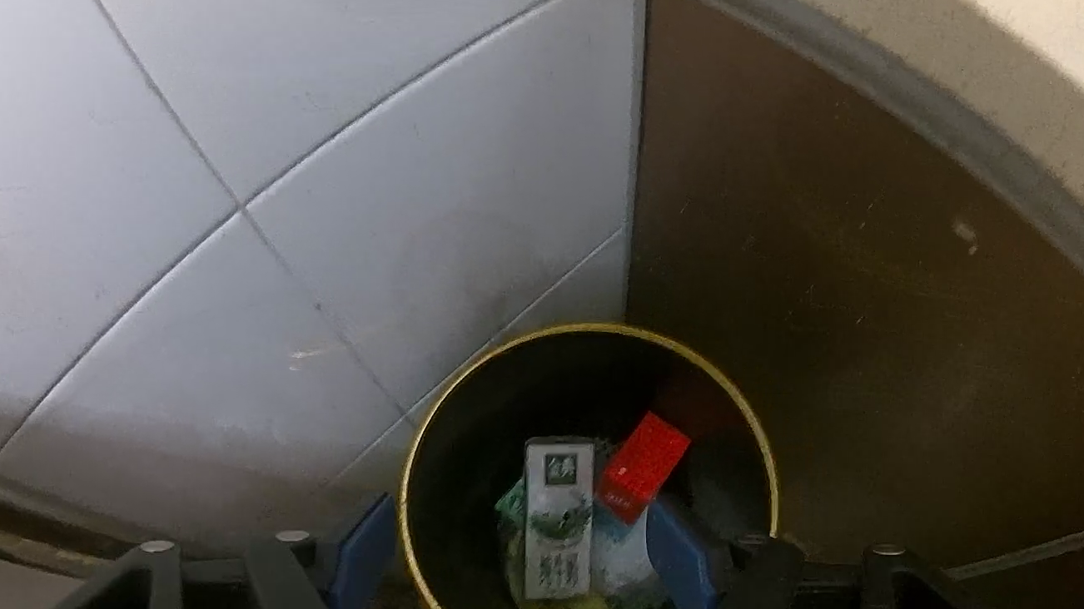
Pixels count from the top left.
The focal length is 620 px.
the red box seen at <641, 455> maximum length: 8cm.
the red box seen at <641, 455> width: 4cm.
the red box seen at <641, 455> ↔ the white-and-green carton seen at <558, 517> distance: 8cm.
